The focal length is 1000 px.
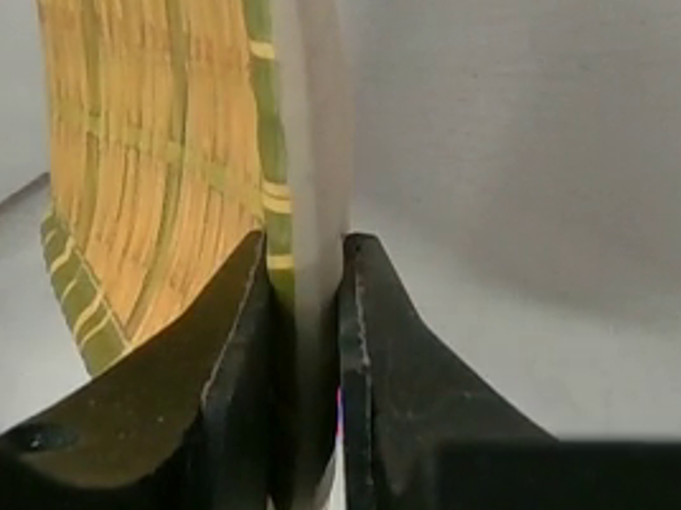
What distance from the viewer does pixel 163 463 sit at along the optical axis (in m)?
0.067

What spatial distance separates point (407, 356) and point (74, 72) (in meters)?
0.201

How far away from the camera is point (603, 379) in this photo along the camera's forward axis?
0.907 feet

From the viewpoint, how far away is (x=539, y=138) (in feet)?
0.981

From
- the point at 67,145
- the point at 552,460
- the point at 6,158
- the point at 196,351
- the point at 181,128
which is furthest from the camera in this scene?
the point at 6,158

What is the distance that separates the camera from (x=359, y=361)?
9.7cm

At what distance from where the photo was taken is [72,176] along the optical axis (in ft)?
0.924

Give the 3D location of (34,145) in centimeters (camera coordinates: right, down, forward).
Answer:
(-14.1, -5.1, 45.7)

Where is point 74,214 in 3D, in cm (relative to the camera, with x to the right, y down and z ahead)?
(-7.4, -1.2, 28.0)

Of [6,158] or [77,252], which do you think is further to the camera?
[6,158]

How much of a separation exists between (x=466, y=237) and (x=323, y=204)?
20.7 centimetres

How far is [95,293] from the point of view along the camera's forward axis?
26.2cm

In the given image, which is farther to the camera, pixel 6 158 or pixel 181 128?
pixel 6 158

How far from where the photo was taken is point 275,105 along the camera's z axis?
0.368 ft

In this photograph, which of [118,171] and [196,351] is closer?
[196,351]

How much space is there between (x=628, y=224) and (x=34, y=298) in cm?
39.0

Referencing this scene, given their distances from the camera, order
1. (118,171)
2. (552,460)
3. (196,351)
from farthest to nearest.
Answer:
(118,171) → (196,351) → (552,460)

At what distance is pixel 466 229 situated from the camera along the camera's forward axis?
319mm

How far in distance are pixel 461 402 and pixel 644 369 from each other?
0.637ft

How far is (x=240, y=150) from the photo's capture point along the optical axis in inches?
8.03

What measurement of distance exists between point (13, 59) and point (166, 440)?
0.375 m

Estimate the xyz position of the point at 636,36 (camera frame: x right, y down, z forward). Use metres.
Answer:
(0.084, -0.062, 0.274)

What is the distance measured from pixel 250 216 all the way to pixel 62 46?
0.108 m
